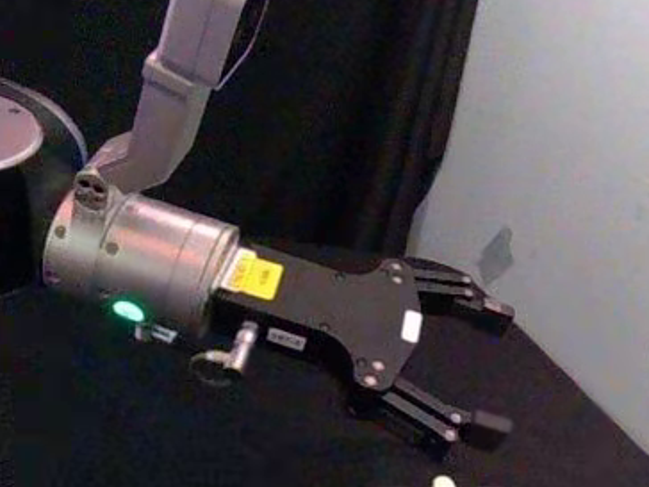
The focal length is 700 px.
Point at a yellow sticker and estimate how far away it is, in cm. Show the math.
Pixel: (254, 277)
Edge pixels: (234, 267), (276, 287)
Size in pixels = sqrt((276 - 234)**2 + (287 - 267)**2) = 47 px
Real size ~ 2.2 cm
Depth = focal length * real size / size in pixels = 700 * 2.2 / 47 = 32.8 cm
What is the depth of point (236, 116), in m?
0.875
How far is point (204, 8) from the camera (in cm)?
22.7
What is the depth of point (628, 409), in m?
0.599
